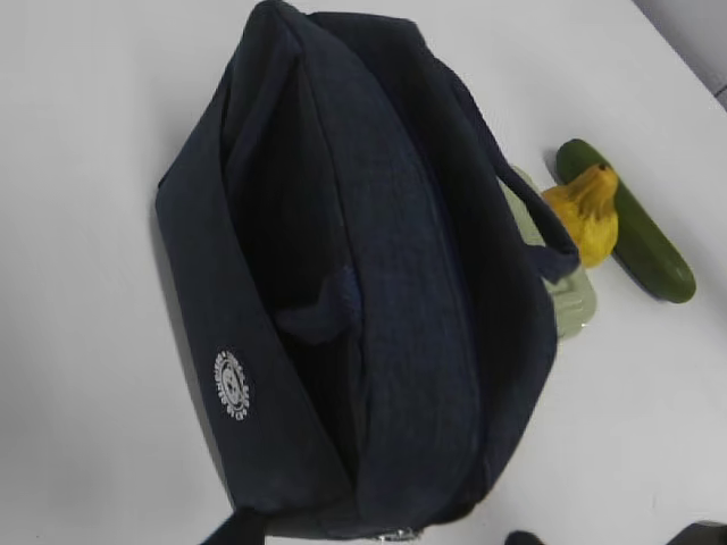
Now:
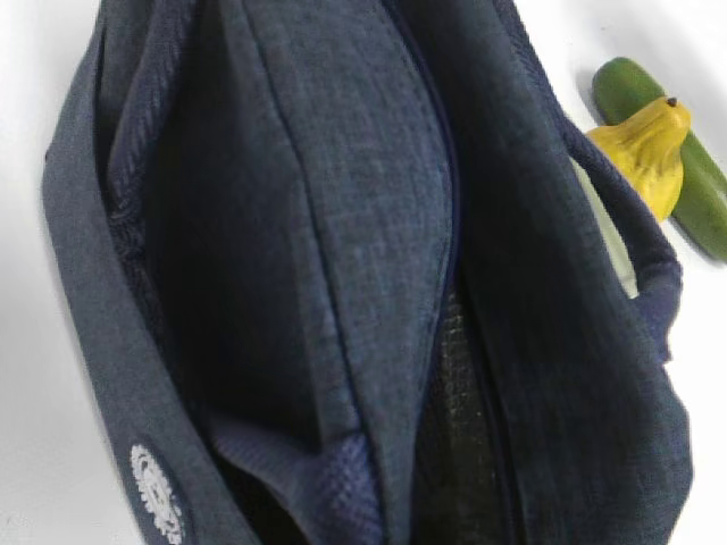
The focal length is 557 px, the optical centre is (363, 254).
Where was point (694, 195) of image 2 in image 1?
[634, 241]
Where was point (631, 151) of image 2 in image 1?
[575, 202]
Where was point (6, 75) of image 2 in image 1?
[120, 129]
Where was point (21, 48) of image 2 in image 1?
[131, 112]
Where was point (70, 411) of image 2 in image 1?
[146, 351]
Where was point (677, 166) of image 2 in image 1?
[612, 214]
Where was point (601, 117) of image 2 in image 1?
[561, 181]
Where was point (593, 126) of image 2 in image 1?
[552, 186]
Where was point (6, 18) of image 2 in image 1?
[122, 92]
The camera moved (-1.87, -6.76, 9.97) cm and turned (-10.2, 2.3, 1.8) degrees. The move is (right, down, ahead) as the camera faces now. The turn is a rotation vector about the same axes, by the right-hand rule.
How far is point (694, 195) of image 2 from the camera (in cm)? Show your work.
In image 1: (634, 241)
Lens distortion: small
With the camera's turn undone = (634, 241) rotated by (10.2, -2.3, -1.8) degrees = (610, 133)
Disparity in x = 610 - 694 = -84 px
Pixels from centre = 610 - 363 = 247 px
Depth = (focal length × move right - pixels from centre × move ahead) / disparity = (557 × (-1.87) - 247 × 9.97) / (-84) = (-1041.59 - 2462.59) / (-84) = -3504.18 / (-84) = 41.7 cm
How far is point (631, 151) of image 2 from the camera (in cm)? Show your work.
In image 1: (575, 202)
Lens distortion: small
With the camera's turn undone = (575, 202) rotated by (10.2, -2.3, -1.8) degrees = (553, 94)
Disparity in x = 553 - 631 = -78 px
Pixels from centre = 553 - 363 = 190 px
Depth = (focal length × move right - pixels from centre × move ahead) / disparity = (557 × (-1.87) - 190 × 9.97) / (-78) = (-1041.59 - 1894.3) / (-78) = -2935.89 / (-78) = 37.6 cm
